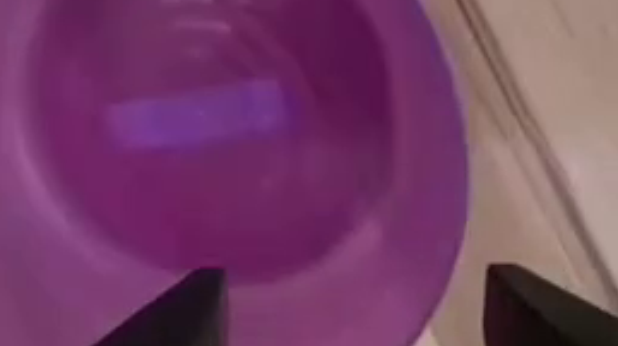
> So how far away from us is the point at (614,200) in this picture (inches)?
I'd estimate 6.9 inches.
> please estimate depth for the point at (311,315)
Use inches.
Approximately 7.6 inches.
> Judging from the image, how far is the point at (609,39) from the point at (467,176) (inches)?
That's roughly 1.6 inches.
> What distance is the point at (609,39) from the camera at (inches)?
6.5 inches or so.
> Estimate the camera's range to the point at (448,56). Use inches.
Maybe 6.7 inches.
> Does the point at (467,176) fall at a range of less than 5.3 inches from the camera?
no
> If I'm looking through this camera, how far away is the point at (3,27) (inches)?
Roughly 7.3 inches from the viewpoint.
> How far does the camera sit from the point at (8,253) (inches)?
About 8.0 inches.
